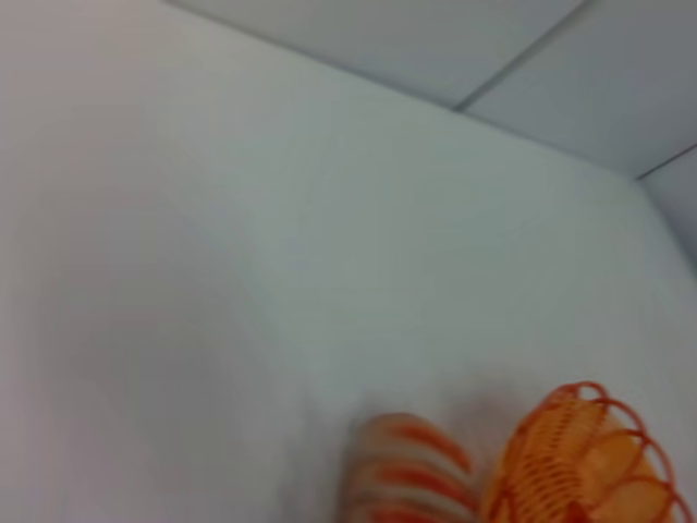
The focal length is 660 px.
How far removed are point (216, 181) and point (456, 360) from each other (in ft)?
0.542

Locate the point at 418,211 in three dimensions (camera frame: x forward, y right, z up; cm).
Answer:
(41.8, 4.9, 3.3)

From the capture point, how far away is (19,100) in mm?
253

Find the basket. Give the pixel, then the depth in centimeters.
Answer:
[577,469], 36.5 centimeters

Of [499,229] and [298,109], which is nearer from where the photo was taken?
[298,109]

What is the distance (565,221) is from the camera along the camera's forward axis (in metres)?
0.585

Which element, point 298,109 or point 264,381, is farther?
point 298,109

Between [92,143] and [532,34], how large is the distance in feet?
1.062

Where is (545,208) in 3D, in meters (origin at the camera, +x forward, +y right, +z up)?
(0.566, 0.173, 0.048)

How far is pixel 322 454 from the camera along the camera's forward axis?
0.891 ft

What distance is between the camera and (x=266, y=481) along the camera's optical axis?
247 millimetres

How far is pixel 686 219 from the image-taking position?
786mm

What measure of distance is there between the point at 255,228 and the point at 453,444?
0.426ft

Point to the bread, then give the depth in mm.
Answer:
(410, 474), 255 mm

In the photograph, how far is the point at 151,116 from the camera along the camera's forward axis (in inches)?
11.70

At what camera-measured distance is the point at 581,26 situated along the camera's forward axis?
1.549 feet

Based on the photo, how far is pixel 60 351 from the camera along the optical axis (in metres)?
0.218

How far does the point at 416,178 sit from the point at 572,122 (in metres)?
0.250

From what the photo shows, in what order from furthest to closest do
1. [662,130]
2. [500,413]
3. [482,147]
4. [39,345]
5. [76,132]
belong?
[662,130] > [482,147] > [500,413] > [76,132] > [39,345]
